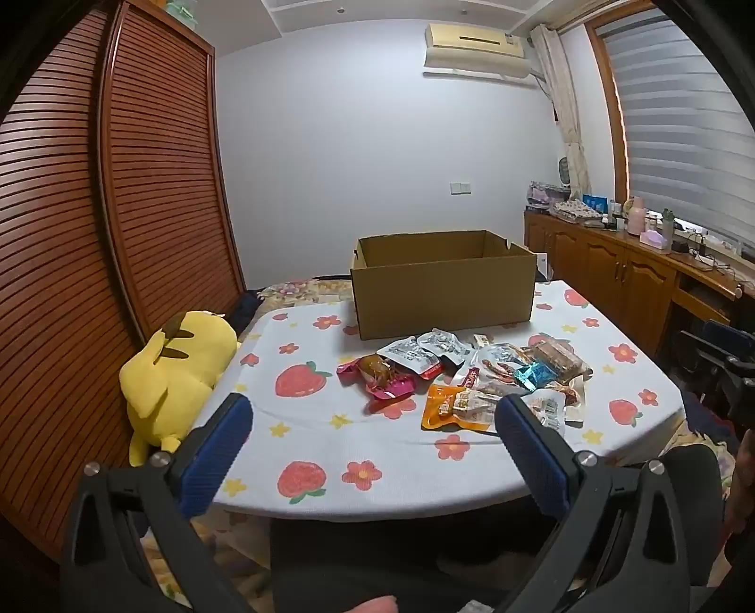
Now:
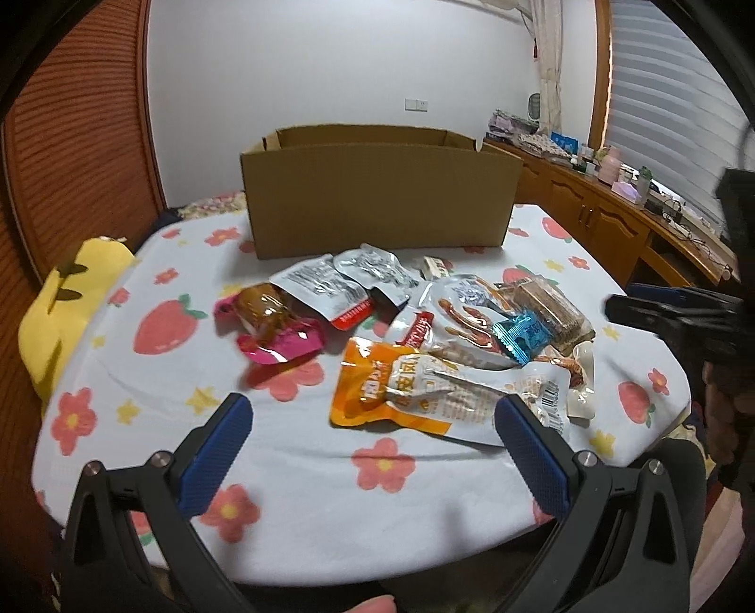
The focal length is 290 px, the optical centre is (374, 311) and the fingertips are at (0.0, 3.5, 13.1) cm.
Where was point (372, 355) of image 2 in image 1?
[444, 392]
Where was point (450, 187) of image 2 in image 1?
[488, 285]
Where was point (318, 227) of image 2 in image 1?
[403, 318]
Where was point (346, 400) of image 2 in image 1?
[430, 415]
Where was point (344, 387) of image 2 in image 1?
[429, 409]
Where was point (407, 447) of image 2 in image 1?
[465, 438]
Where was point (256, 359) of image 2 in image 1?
[377, 396]
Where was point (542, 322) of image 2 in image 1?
[549, 367]
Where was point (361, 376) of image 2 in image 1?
[438, 403]
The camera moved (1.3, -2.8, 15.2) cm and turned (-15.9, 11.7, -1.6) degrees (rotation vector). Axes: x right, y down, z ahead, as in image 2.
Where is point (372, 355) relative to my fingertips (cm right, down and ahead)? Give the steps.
Same point in image 1: (444, 392)
Lens distortion: too large to triangulate
Depth ≈ 19.4 cm
Right of the camera = (x - centre x) · depth / focal length = (372 - 374) · 19.4 / 290 = -0.1 cm
Down from the camera = (y - centre y) · depth / focal length = (355 - 311) · 19.4 / 290 = 2.9 cm
Offset = (right, down, depth) - fingertips = (-0.1, 2.9, 19.4) - (0.0, 3.5, 13.1) = (-0.1, -0.6, 6.3) cm
Would closing now pinch that exact spot? no
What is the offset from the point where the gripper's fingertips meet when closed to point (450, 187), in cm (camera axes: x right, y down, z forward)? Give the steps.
Same point in image 1: (488, 285)
Lens distortion: too large to triangulate
Depth ≈ 28.3 cm
Right of the camera ≈ 8.1 cm
Down from the camera ≈ -13.3 cm
Offset = (right, down, depth) - fingertips = (8.1, -13.3, 28.3) - (0.0, 3.5, 13.1) = (8.1, -16.8, 15.2) cm
Would closing now pinch that exact spot? no
